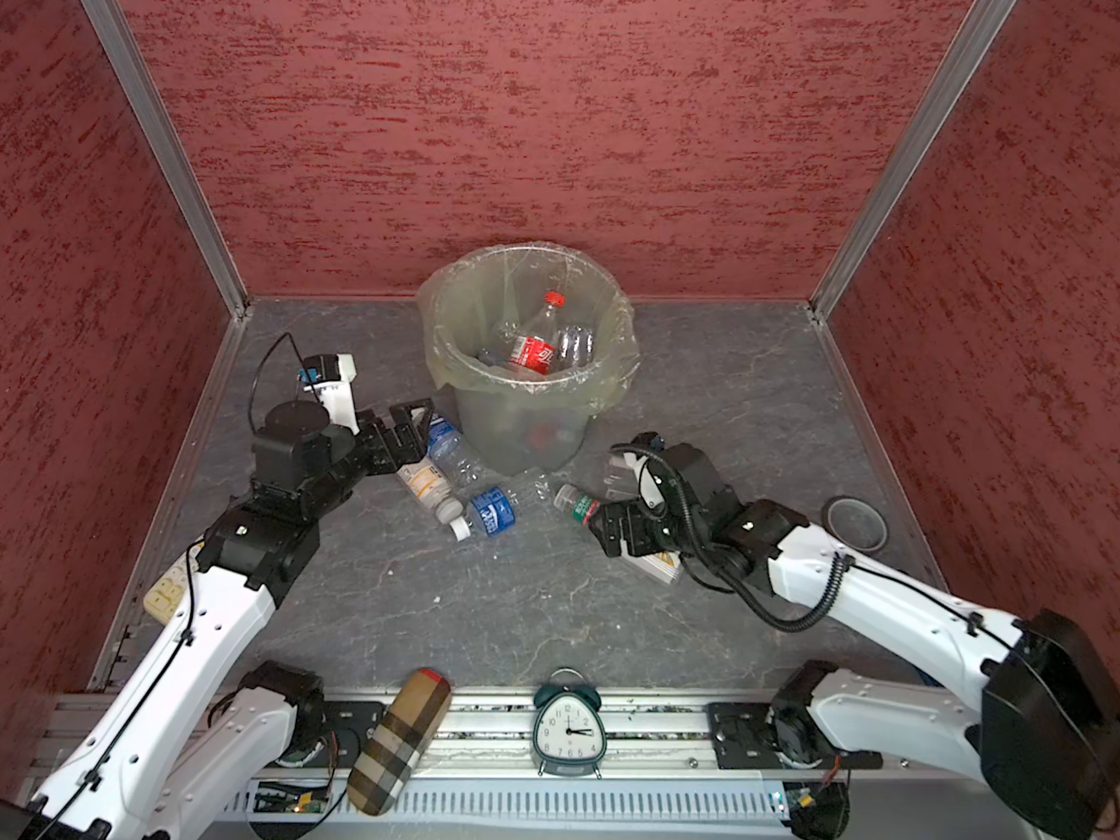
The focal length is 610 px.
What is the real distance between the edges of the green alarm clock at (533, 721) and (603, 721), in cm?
8.4
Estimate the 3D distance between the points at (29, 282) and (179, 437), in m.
0.418
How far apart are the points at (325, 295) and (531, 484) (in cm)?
63.3
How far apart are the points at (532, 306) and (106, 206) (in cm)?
63.3
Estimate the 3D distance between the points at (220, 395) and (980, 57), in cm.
131.6
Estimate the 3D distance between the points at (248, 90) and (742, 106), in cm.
75.6
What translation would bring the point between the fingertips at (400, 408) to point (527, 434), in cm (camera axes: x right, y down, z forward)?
16.6, 5.5, 18.0
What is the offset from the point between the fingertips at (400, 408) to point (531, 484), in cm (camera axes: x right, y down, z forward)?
17.1, 12.7, 15.6
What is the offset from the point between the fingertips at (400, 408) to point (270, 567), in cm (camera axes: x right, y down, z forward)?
-6.7, 11.4, -24.7
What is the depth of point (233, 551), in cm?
52.8
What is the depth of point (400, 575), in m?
0.892
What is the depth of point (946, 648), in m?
0.456
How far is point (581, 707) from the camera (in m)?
0.745
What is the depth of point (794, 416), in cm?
107.2
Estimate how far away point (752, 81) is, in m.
0.912
